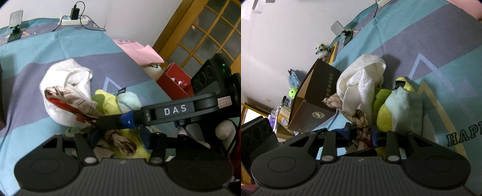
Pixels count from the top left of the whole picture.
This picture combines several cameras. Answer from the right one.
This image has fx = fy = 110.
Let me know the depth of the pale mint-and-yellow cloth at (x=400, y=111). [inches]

3.9 in

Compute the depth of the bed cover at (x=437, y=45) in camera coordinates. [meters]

0.159 m

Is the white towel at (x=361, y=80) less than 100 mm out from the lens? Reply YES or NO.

NO

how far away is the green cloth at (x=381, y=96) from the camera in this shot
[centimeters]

18.1 cm

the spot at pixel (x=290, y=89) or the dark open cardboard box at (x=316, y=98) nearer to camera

the dark open cardboard box at (x=316, y=98)

